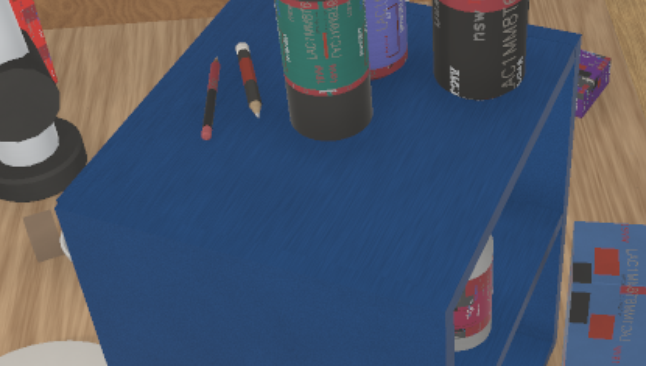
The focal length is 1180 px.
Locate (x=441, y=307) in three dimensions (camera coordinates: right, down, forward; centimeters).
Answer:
(7.2, 7.5, 71.3)

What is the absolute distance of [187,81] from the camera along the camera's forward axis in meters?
0.906

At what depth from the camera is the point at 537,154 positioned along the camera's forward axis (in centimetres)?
98.7

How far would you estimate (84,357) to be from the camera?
1.172 meters

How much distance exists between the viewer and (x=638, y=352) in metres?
0.971

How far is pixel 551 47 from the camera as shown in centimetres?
90.2

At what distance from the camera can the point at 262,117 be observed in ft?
2.842

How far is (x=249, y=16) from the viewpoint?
0.965 meters

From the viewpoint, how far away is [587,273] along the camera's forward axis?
3.064 feet

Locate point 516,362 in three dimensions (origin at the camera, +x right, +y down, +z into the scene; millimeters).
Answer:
(185, 171, 1119)

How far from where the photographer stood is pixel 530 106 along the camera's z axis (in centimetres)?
85.1
